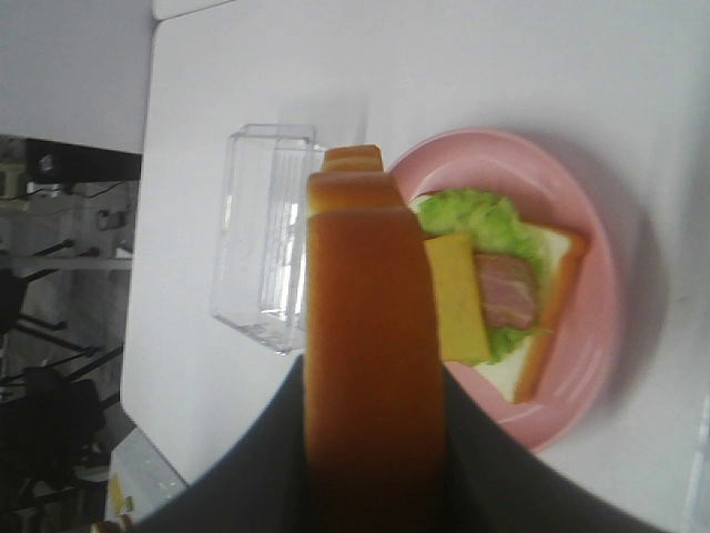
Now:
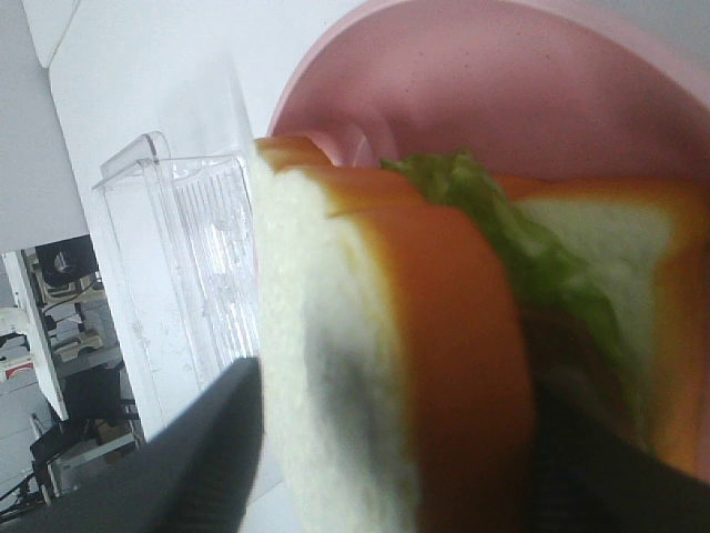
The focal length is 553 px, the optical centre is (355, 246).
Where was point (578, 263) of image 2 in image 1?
[536, 250]
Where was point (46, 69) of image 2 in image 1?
[158, 20]
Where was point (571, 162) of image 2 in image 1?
[541, 217]
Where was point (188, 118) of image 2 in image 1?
[311, 117]
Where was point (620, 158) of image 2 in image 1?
[559, 220]
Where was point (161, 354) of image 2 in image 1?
[192, 263]
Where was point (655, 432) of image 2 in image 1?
[542, 314]
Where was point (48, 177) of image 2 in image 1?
[126, 101]
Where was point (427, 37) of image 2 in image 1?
[502, 148]
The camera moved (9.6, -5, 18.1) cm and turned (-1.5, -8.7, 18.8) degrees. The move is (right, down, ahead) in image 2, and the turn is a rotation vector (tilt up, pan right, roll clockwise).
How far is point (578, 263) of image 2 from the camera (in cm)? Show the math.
Same point in image 1: (536, 250)
Lens distortion: small
Without the rotation = (536, 250) rotated by (1.5, 8.7, -18.8) degrees = (622, 159)
Shift in y = 159 − 263 = -104 px
Pixels from centre = 159 − 246 = -87 px
Depth = (focal length × move down − pixels from centre × move ahead) ÷ shift = (553 × (-5) − (-87) × 18.1) ÷ (-104) = (-2765 − (-1574.7)) ÷ (-104) = -1190.3 ÷ (-104) = 11.4 cm
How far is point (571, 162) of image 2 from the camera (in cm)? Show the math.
Same point in image 1: (541, 217)
Lens distortion: small
Without the rotation = (541, 217) rotated by (1.5, 8.7, -18.8) degrees = (616, 124)
Shift in x = 616 − 571 = 45 px
Pixels from centre = 616 − 355 = 261 px
Depth = (focal length × move right − pixels from centre × move ahead) ÷ shift = (553 × 9.6 − 261 × 18.1) ÷ 45 = (5308.8 − 4724.1) ÷ 45 = 584.7 ÷ 45 = 13.0 cm
